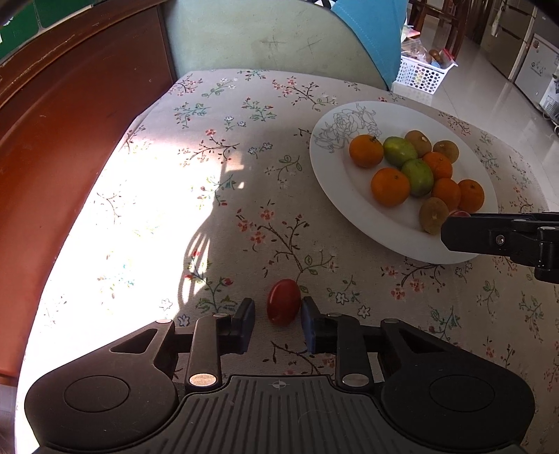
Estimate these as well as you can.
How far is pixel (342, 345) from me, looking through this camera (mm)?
About 79mm from the camera.
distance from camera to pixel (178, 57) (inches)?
11.8in, roughly.
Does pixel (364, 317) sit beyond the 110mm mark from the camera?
Yes
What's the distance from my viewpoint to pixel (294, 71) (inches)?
Somewhere near 12.0in.
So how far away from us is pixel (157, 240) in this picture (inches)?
That's 7.6in.
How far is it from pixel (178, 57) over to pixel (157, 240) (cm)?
Best guess: 30.1cm.
